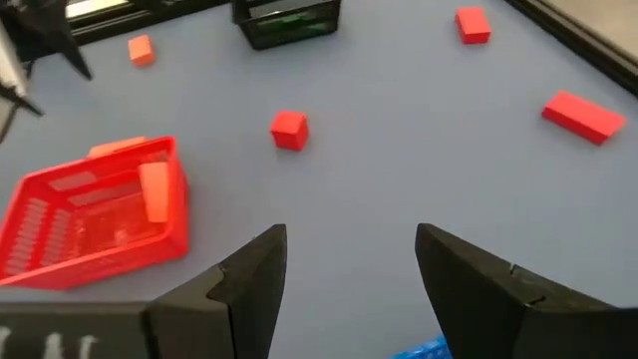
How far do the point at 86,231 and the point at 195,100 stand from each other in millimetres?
194

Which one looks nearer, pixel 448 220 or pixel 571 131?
pixel 448 220

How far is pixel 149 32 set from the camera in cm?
52.3

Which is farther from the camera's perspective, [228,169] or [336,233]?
[228,169]

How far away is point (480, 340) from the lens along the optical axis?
0.070 metres

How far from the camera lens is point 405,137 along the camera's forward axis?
0.330 m

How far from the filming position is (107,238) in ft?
1.011

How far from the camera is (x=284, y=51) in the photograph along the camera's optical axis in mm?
442

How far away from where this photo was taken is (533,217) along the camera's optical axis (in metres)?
0.264

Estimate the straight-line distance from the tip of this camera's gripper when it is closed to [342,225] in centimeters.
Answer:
17.7

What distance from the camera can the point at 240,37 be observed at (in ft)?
1.563

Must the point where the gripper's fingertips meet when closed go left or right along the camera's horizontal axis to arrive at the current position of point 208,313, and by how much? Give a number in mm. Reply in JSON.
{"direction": "left", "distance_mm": 28}

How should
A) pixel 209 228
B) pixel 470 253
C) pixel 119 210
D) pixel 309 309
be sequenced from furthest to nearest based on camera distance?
pixel 119 210
pixel 209 228
pixel 309 309
pixel 470 253

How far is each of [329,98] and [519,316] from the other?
343mm

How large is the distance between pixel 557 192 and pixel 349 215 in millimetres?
179

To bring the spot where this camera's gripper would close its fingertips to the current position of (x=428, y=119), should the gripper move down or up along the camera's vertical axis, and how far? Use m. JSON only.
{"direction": "up", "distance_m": 0.084}

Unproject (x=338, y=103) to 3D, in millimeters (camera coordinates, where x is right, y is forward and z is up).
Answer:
(21, 371, 90)

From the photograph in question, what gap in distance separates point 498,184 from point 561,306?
0.259 m

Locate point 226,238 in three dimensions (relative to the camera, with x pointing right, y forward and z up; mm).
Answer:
(-85, 293, -52)

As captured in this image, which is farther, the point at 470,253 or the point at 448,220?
the point at 448,220

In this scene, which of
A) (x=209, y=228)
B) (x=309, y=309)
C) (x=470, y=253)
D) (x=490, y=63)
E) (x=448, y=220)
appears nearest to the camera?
(x=470, y=253)

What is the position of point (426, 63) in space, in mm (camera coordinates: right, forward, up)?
(129, 390, 143)

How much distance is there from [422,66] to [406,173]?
15.9 cm

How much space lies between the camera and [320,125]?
1.167 ft

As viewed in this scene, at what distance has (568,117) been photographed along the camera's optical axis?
30.0 centimetres

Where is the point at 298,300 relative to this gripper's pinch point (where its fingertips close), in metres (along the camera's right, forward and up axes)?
(-0.027, 0.143, -0.075)

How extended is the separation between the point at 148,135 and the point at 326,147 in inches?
8.65
